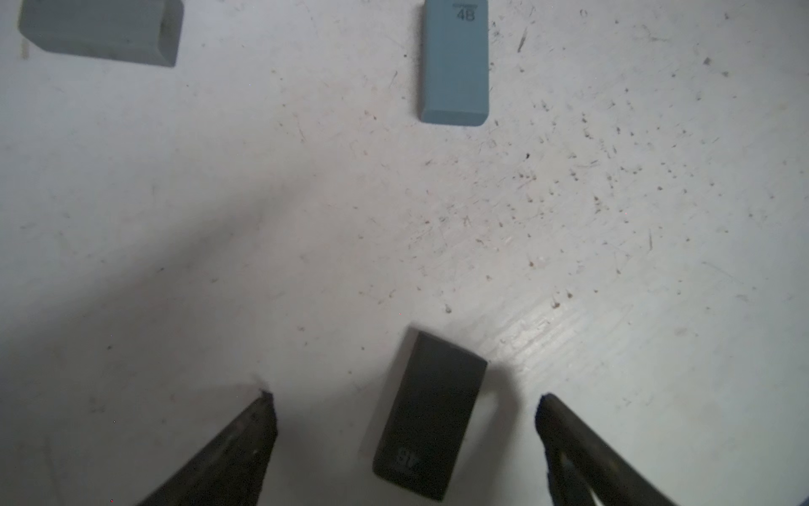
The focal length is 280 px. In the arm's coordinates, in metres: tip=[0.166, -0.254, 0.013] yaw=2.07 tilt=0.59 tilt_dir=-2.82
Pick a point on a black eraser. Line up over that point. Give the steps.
Black eraser: at (430, 416)
Going straight down, the gripper lands at: (403, 407)
Offset right in the picture ≈ 0.009 m
Offset up in the picture ≈ -0.003 m
Picture right, in the arm's axes = (cos(yaw), sin(yaw)) = (cos(2.07), sin(2.07)) = (-0.479, 0.878)
Picture up, in the arm's axes = (-sin(yaw), cos(yaw)) = (-0.878, -0.479)
Move = offset right × picture right + offset up × picture up = 0.009 × (-0.479, 0.878) + (-0.003) × (-0.878, -0.479) = (-0.002, 0.009) m
New position = tip + move = (0.166, -0.254) + (-0.002, 0.009) = (0.164, -0.245) m
Length of the move = √((-0.002)² + 0.009²) = 0.009 m
Lined up before moving (within 0.02 m)? 0.009 < 0.02, so yes
